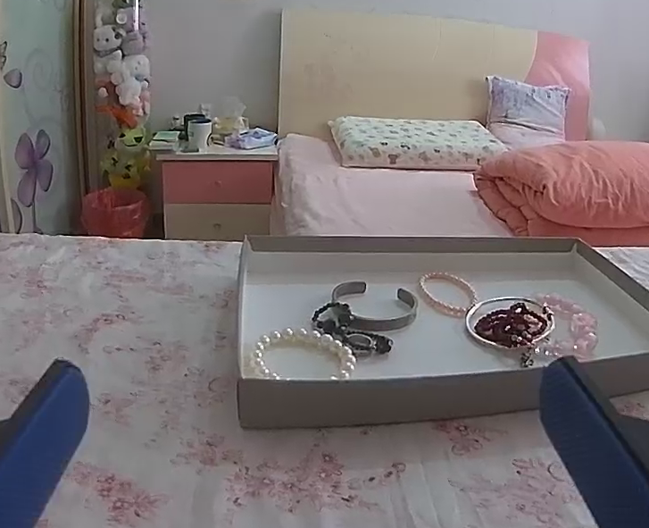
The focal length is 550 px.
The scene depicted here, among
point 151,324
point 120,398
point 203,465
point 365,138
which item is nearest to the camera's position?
point 203,465

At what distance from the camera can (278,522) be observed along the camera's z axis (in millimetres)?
235

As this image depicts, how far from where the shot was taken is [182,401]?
0.311 metres

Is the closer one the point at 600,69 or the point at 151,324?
the point at 151,324

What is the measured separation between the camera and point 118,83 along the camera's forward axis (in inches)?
78.26

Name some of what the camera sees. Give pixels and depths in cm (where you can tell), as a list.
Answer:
- dark bead bracelet [350,328]
- big pink bead bracelet [572,322]
- grey shallow tray [406,405]: 29.7 cm
- small pink bracelet [446,293]
- dark red bead string [511,322]
- white pearl bracelet [305,353]

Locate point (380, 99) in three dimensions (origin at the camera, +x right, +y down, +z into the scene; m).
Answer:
(0.243, -0.699, 2.265)

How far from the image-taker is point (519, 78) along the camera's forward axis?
228.9 cm

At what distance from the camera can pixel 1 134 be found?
1.424 meters

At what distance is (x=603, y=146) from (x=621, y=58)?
1404mm

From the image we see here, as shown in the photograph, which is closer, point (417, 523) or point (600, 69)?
point (417, 523)

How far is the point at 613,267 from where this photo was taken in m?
0.447

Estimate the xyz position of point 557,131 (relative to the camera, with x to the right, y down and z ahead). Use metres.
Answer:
(1.045, -0.573, 2.245)

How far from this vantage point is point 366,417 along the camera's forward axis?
298 millimetres

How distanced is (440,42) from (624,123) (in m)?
1.161

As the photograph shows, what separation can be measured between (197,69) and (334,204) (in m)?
1.061

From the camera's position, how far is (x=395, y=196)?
1666mm

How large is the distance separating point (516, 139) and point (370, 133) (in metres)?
0.621
